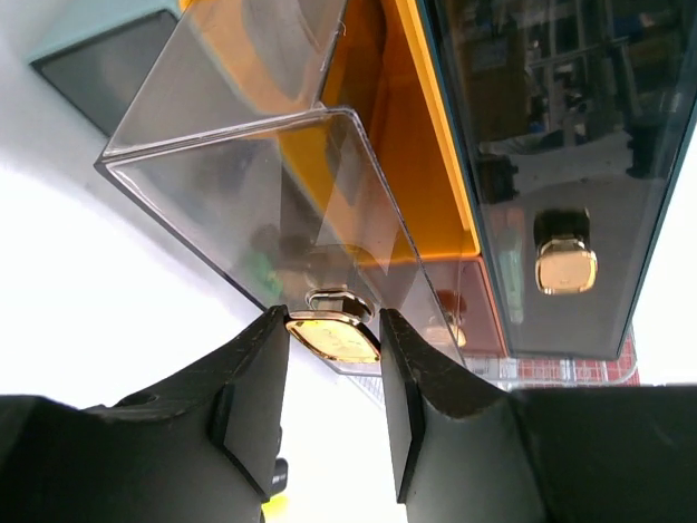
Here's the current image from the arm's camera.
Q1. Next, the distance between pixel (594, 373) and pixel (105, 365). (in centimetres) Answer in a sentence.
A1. The straight-line distance between pixel (594, 373) and pixel (105, 365) is 34.2 cm.

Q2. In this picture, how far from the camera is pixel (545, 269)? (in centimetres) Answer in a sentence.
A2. Judging by eye, pixel (545, 269) is 21.0 cm from the camera.

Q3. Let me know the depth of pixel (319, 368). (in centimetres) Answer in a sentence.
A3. Looking through the camera, pixel (319, 368) is about 38.4 cm away.

